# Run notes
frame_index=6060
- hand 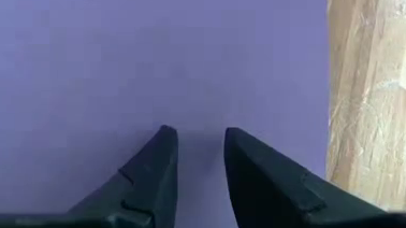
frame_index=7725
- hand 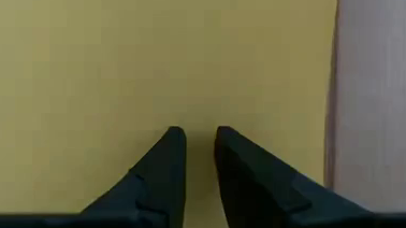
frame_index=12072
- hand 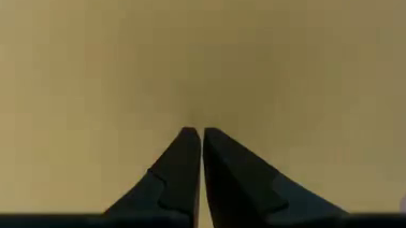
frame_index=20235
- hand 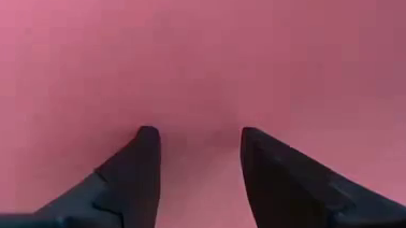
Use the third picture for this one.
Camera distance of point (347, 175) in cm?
12.5 cm from the camera.
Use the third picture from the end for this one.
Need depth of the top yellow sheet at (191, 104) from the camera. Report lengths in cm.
10.8 cm or so.
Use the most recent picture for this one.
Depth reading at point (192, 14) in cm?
Its depth is about 10.2 cm.
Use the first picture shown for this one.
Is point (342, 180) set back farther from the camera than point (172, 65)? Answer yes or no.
Yes
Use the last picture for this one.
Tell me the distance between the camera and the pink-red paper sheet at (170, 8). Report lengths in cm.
Looks like 10.0 cm.
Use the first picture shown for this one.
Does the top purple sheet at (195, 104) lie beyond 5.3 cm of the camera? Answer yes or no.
Yes
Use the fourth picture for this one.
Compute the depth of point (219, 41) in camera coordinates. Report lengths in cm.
Looks like 10.6 cm.
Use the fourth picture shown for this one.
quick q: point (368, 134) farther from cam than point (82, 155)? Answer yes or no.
Yes
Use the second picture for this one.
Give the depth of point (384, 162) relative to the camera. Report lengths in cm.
The camera is 11.6 cm from point (384, 162).
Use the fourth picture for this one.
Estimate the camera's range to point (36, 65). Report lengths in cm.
It's about 9.1 cm away.
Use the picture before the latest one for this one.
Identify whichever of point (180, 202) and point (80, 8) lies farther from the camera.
Probably point (80, 8).
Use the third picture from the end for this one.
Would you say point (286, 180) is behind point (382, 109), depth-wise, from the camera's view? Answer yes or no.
No
